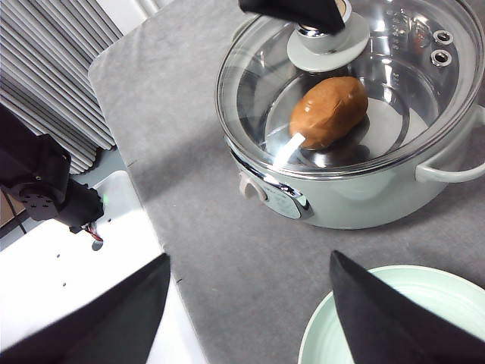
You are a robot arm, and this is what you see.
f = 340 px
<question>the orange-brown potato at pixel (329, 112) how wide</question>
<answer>Close to 8.1 cm.</answer>
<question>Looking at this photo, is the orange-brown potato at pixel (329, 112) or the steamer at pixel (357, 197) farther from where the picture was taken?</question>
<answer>The orange-brown potato, it's more distant.</answer>
